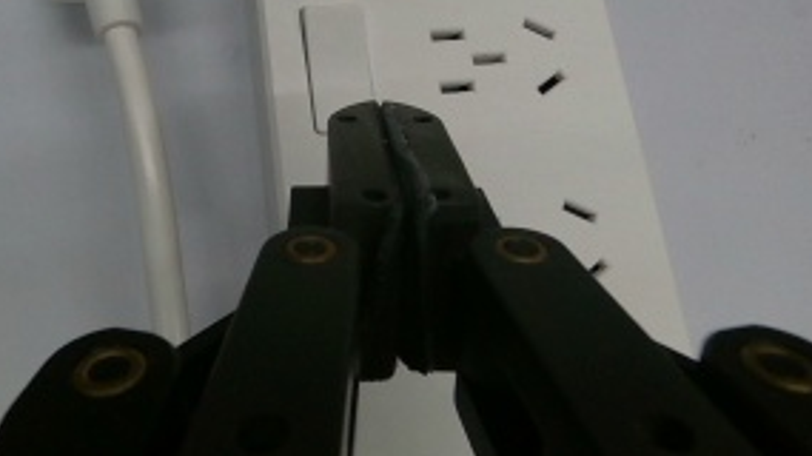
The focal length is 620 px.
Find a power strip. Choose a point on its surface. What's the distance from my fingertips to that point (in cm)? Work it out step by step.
Where the fingertips would meet: at (391, 162), depth ≈ 11.2 cm
Power strip: at (431, 1), depth ≈ 14.6 cm
Forward = object depth − fingertip depth = 14.6 − 11.2 = 3.4 cm
Right of the fingertips ≈ 1.2 cm
Down from the fingertips ≈ -3.7 cm
Straight-line distance = √(forward² + right² + down²) = √(3.4² + 1.2² + (-3.7)²) = 5.2 cm
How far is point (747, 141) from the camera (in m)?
0.180
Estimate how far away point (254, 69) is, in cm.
15.1
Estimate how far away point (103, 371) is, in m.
0.061
